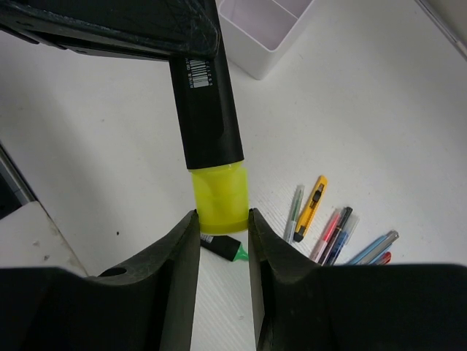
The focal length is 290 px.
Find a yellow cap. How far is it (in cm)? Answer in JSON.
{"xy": [221, 186], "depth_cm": 13.1}
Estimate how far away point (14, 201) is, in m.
0.34
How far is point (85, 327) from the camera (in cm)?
4.0
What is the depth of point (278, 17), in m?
0.38
